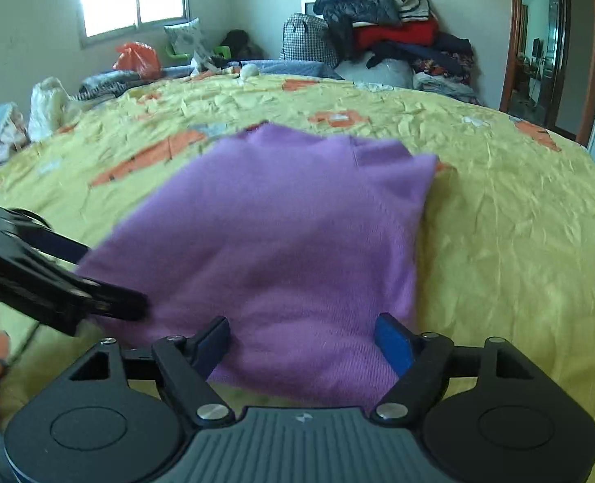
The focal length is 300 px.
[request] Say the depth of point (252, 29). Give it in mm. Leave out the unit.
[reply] 2587
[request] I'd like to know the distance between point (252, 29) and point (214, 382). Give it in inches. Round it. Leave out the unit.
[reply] 133
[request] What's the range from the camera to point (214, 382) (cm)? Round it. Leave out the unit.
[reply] 14
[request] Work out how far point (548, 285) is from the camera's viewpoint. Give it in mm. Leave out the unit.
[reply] 170
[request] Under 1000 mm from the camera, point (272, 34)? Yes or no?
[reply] no
